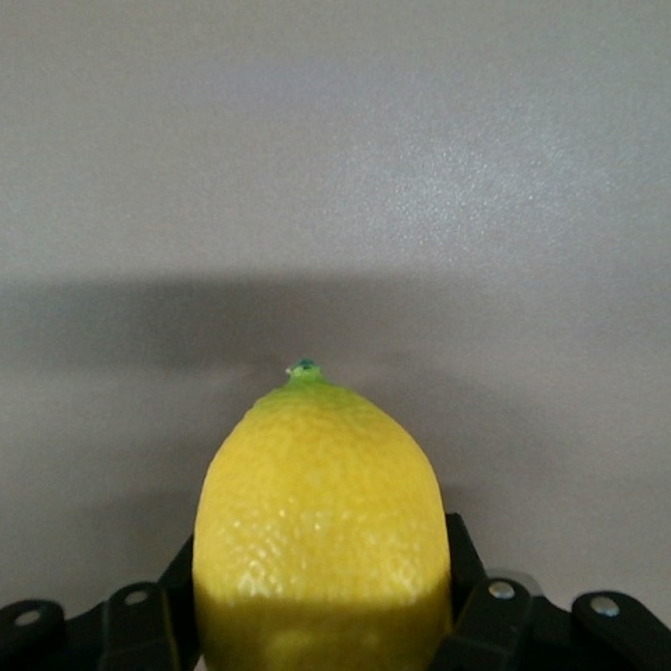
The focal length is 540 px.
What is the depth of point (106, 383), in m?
0.17
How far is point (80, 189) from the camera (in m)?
0.16
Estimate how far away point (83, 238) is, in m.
0.16
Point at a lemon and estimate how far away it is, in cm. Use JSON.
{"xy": [320, 552], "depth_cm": 11.4}
